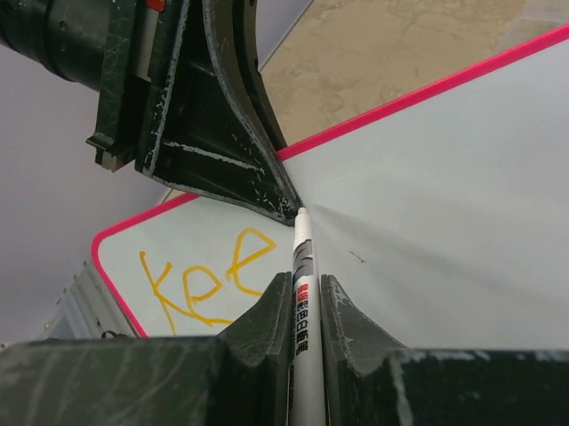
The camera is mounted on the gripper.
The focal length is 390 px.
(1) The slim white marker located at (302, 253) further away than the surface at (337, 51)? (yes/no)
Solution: no
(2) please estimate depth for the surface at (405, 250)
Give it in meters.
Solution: about 0.198 m
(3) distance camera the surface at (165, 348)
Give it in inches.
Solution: about 1.4 in
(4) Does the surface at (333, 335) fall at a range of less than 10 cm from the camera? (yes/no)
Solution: yes
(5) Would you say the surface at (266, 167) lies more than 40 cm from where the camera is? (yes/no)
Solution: no
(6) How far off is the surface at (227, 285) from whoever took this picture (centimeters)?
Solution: about 24.0 cm
